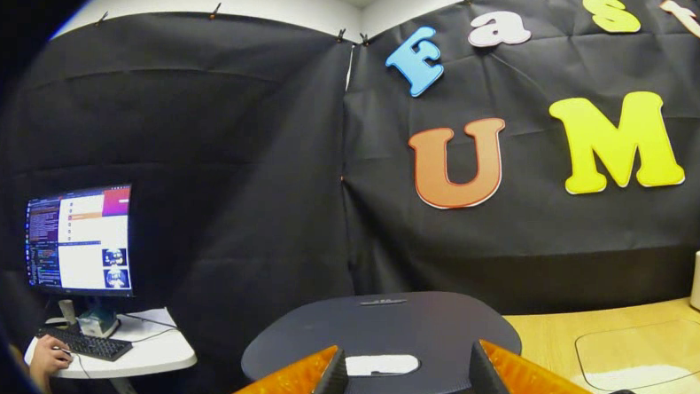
### What's the 3D distance the spot at pixel (x=580, y=230) to the spot at pixel (x=409, y=232) in cm? Digits only.
47.8

### Could you figure out which of the spot at pixel (x=517, y=314) and the spot at pixel (x=580, y=230) is farther away?
spot at pixel (x=517, y=314)

### Between the spot at pixel (x=170, y=228) and the spot at pixel (x=614, y=231), how far is it in cm? Digits only.
120.4

### Distance between the spot at pixel (x=631, y=325) and the spot at pixel (x=517, y=314) please
Use cm. Digits only.
32.1

### Range to the spot at pixel (x=170, y=228) in cm? Digits only.
74.4

### Which object lies further away from the lens, the spot at pixel (x=631, y=325) or the spot at pixel (x=614, y=231)?
spot at pixel (x=614, y=231)

### Find the distance between the spot at pixel (x=435, y=193) and the camera. Use cm. Digits only.
78.2

